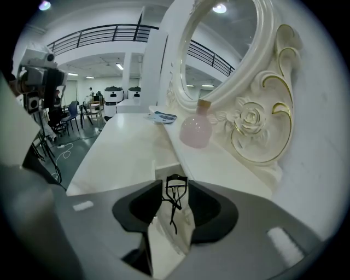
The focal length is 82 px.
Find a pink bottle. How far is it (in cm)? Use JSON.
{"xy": [195, 131], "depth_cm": 17.9}
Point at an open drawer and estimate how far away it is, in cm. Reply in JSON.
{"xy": [163, 168], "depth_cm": 15.0}
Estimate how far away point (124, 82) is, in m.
2.271
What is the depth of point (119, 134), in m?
0.357
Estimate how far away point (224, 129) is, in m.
0.200
